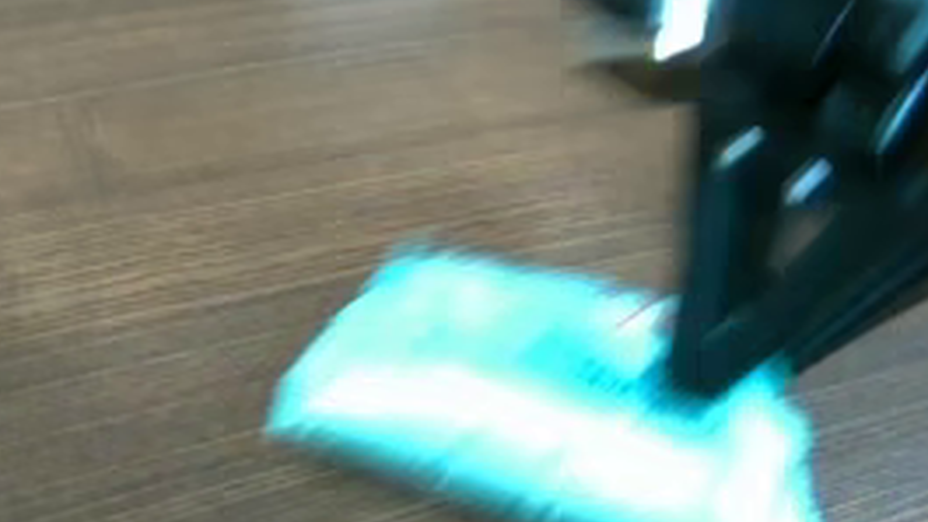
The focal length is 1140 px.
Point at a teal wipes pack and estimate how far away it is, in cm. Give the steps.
Pixel: (471, 383)
Edge pixels: (333, 319), (811, 491)
Size in the image = sqrt((811 - 333)**2 + (491 - 319)**2) = 508 px
Real size ~ 12.5 cm
Distance = focal length * real size / size in the image = 1140 * 12.5 / 508 = 28.1 cm
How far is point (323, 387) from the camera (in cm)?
28.7
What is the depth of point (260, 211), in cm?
36.3
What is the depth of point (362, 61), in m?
0.433
